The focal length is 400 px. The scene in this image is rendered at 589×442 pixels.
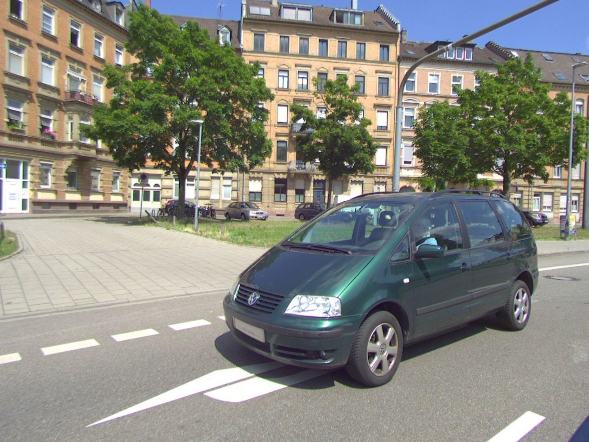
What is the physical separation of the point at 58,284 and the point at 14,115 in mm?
26312

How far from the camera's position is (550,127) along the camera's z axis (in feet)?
77.9

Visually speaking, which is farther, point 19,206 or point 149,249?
point 19,206

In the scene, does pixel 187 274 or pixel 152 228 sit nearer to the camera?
pixel 187 274

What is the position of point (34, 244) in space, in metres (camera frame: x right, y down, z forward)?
(-8.01, 0.68, 12.27)

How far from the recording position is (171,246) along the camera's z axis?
12.4 meters

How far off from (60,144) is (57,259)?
2511 cm

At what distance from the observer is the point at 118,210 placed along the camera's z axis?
36466mm

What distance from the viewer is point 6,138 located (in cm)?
2627

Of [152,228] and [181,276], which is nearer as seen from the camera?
[181,276]

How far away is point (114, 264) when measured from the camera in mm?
8907

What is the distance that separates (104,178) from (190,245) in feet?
86.2

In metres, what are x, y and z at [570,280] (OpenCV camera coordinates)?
(6.23, 1.29, 9.32)

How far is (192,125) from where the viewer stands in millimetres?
19552

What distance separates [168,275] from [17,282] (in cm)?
258

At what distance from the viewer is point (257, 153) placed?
2500 centimetres

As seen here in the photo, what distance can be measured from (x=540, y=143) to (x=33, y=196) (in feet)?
109

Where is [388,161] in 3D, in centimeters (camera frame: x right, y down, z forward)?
(963, -587, 4144)

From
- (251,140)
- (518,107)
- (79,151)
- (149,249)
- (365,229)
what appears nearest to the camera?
(365,229)

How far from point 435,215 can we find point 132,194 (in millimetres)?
37339

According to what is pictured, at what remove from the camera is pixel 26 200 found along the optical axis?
92.4ft

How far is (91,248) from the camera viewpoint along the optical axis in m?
11.5

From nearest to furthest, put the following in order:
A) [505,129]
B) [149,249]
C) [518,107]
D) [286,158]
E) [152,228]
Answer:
[149,249]
[152,228]
[518,107]
[505,129]
[286,158]
